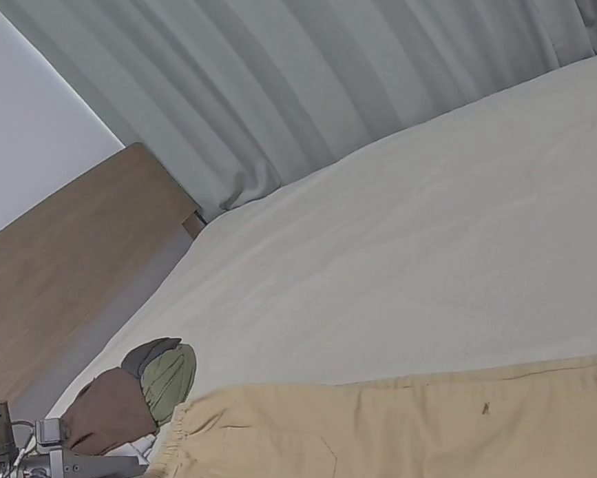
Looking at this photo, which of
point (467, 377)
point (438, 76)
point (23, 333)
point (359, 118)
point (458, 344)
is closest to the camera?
point (467, 377)

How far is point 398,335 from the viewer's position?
1.315ft

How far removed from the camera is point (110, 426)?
17.48 inches

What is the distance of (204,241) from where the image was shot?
1.287 meters

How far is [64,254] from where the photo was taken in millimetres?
977

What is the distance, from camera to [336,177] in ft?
3.594

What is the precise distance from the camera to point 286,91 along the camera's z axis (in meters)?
1.208

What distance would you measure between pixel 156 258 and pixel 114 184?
13.01 inches

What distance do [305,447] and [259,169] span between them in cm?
120.4

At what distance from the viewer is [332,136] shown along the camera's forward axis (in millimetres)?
1254

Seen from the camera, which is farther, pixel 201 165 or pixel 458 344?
pixel 201 165

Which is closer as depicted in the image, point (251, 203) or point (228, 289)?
point (228, 289)

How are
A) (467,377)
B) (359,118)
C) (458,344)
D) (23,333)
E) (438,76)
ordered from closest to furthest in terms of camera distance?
1. (467,377)
2. (458,344)
3. (23,333)
4. (438,76)
5. (359,118)

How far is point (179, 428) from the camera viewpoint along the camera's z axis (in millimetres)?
362

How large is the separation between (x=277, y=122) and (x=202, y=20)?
0.432 m

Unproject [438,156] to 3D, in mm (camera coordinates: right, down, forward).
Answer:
(310, -187, 816)

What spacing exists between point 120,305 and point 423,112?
1152 mm

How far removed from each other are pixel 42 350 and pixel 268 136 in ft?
3.430

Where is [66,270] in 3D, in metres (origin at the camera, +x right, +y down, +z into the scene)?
(-0.714, 0.070, 0.961)

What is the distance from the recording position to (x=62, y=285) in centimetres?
92.8

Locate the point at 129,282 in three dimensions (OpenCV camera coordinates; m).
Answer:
(-0.579, 0.136, 1.145)

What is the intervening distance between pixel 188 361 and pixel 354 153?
89.7 centimetres
